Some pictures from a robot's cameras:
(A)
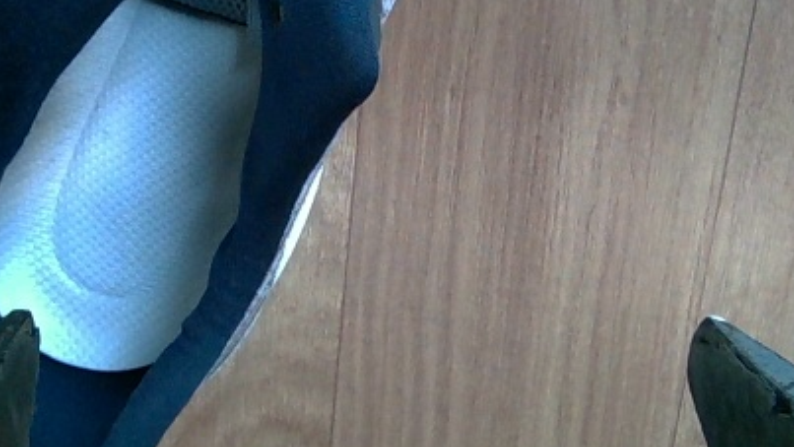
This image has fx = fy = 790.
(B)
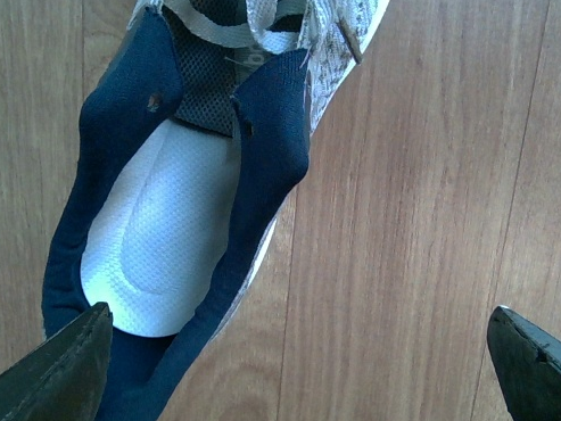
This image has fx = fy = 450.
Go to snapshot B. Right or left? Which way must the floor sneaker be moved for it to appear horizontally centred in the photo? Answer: right
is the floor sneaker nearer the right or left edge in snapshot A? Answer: left
